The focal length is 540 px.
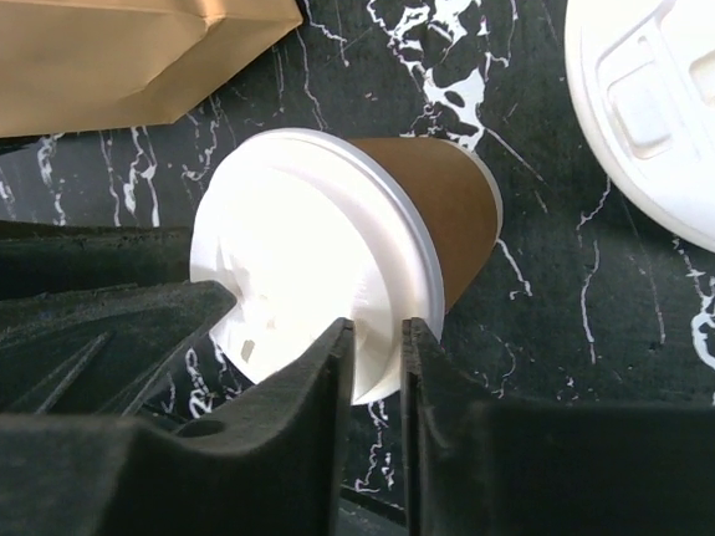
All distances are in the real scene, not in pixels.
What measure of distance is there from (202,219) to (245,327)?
38 millimetres

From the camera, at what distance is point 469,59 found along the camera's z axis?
21.0 centimetres

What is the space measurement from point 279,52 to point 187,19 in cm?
7.3

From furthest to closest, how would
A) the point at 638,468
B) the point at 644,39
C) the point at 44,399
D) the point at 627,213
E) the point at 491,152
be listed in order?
1. the point at 491,152
2. the point at 627,213
3. the point at 44,399
4. the point at 644,39
5. the point at 638,468

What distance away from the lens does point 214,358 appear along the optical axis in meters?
0.395

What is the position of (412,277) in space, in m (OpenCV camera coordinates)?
(0.015, 0.003, 0.145)

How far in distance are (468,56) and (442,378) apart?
0.504ft

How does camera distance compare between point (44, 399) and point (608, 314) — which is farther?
point (608, 314)

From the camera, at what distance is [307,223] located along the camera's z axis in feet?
0.494

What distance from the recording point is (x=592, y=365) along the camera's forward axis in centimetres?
22.3

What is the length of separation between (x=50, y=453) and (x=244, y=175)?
130 mm

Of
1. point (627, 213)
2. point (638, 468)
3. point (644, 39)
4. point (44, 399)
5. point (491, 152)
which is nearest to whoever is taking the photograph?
point (638, 468)

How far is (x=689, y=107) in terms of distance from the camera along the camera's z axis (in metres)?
0.085

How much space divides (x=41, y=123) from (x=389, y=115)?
147 mm

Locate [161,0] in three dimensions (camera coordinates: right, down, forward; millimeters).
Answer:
(-67, -91, 188)

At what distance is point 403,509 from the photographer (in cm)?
33.1

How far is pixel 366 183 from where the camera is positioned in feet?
0.476

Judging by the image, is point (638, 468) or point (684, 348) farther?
point (684, 348)

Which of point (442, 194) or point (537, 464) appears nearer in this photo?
point (537, 464)

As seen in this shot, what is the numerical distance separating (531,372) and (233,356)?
135 mm

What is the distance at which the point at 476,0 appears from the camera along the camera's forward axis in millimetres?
201

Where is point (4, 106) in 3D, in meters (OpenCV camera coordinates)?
(-0.131, -0.060, 0.210)

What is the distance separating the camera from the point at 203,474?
5.7 centimetres
